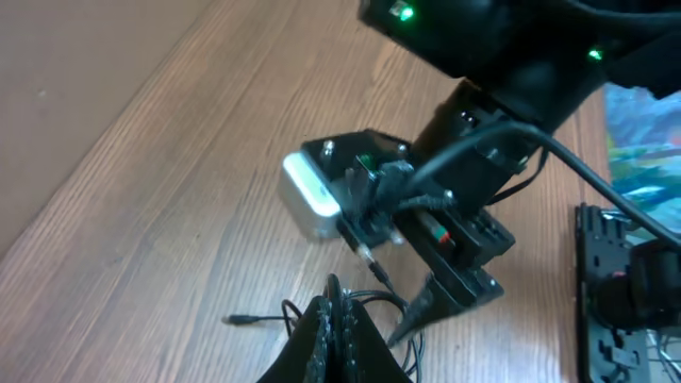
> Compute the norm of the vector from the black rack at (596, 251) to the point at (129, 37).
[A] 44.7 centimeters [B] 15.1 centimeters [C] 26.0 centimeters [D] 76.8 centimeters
D
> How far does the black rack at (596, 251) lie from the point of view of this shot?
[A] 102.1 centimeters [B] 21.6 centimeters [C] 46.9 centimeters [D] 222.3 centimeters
C
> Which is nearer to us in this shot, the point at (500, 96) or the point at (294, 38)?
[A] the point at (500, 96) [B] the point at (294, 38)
A
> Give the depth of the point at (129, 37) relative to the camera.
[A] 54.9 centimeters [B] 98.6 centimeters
A
